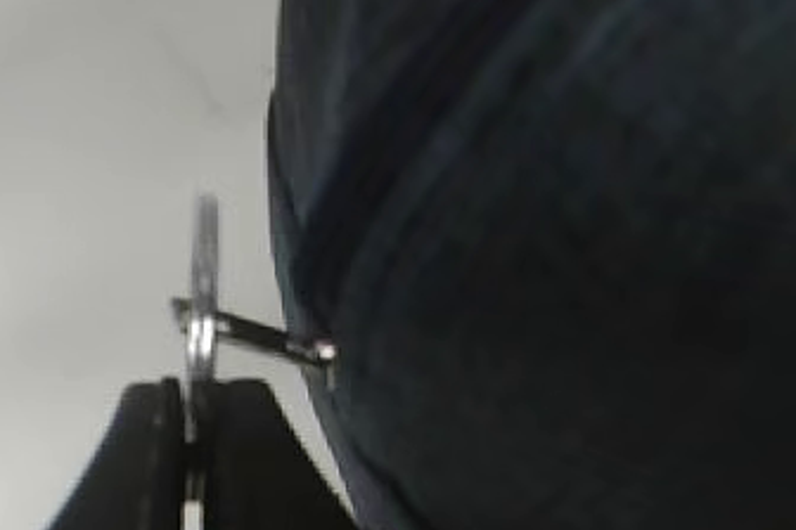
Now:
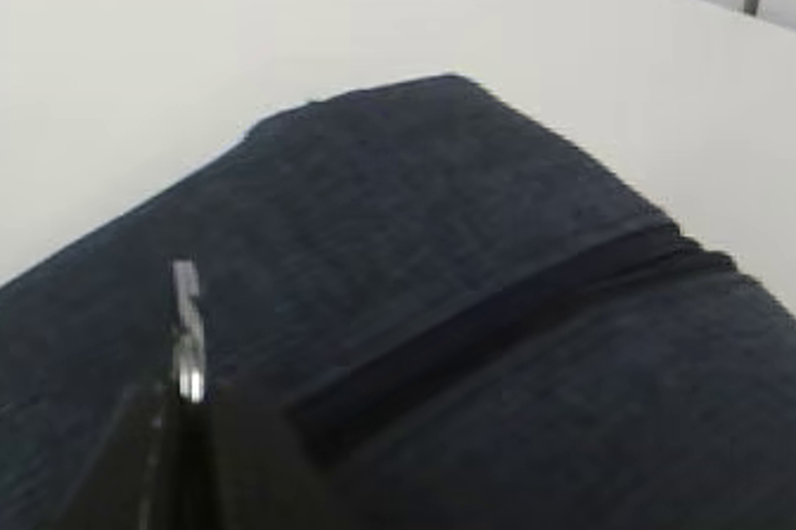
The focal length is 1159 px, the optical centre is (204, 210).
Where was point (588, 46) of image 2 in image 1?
out of view
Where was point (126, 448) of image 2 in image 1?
on the gripper
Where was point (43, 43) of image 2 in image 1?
out of view
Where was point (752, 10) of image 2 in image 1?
out of view
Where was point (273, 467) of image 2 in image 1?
on the gripper
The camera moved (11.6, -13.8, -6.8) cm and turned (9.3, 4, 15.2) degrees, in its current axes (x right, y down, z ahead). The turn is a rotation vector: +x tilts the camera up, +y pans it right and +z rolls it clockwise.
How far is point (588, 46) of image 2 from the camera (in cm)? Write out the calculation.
Match in image 1: out of view, so can't triangulate
Depth by eye ~ 49.3 cm
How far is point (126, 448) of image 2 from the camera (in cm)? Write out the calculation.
Match in image 1: it moves with the camera, so can't triangulate
Depth by eye ~ 10.0 cm
